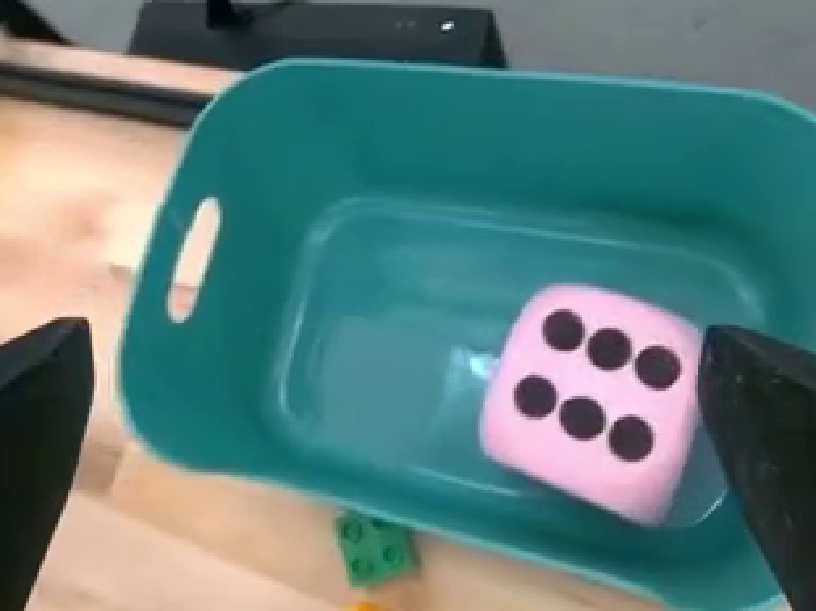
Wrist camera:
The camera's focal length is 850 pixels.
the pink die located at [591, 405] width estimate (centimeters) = 8
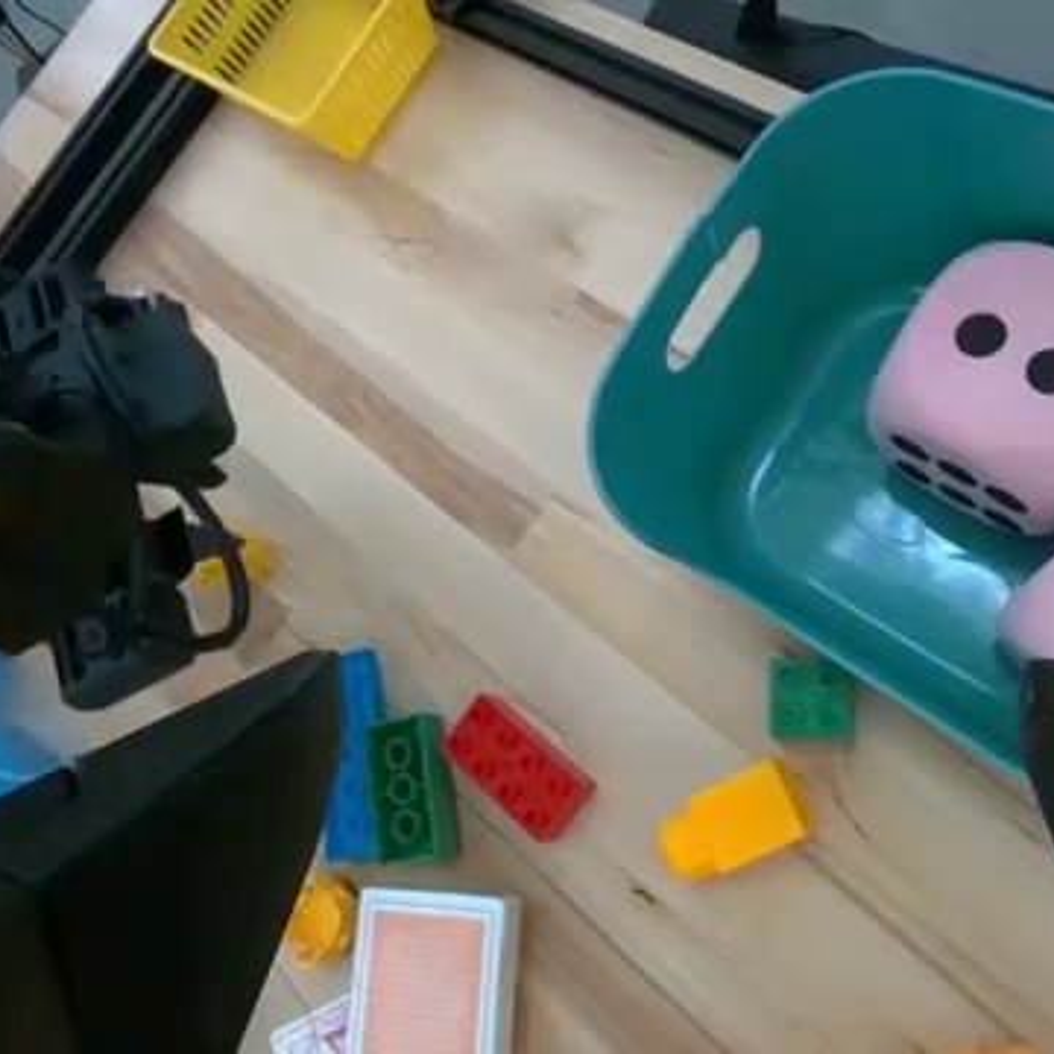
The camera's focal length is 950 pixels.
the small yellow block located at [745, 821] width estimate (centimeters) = 3
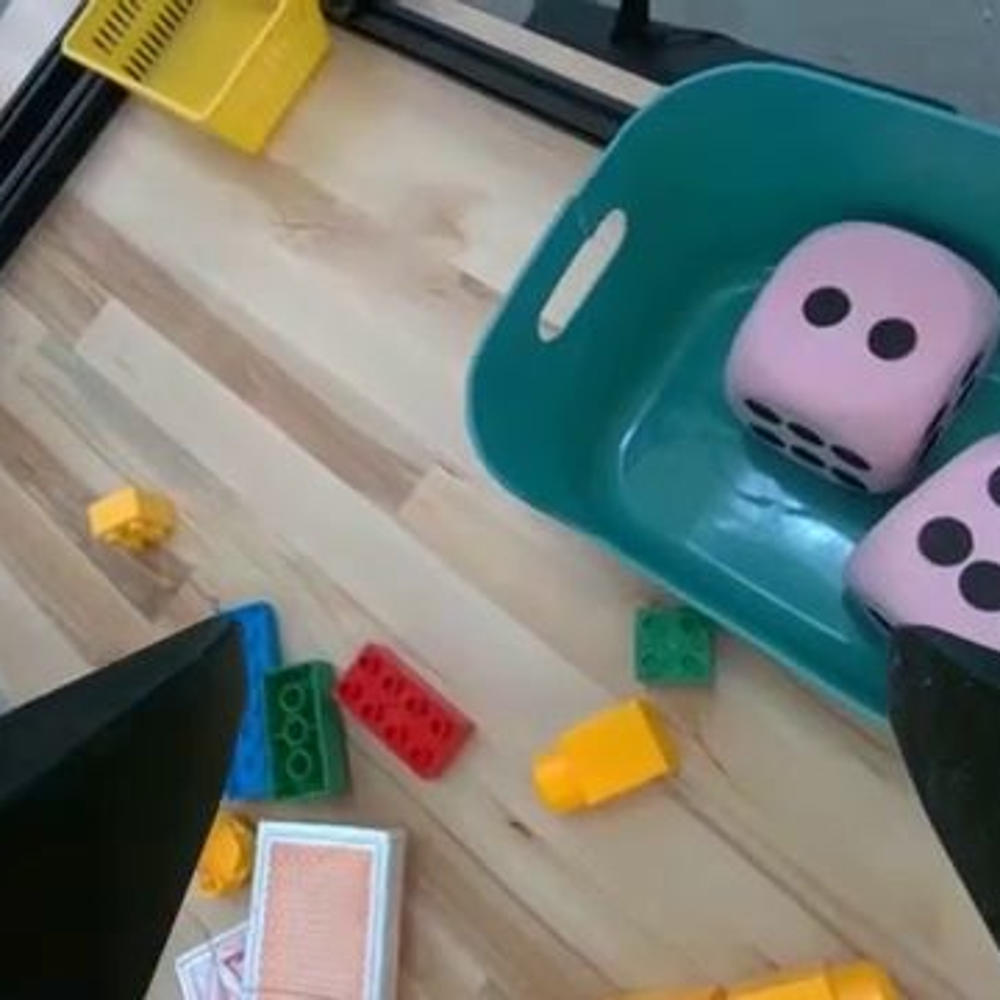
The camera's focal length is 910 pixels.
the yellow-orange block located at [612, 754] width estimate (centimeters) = 3
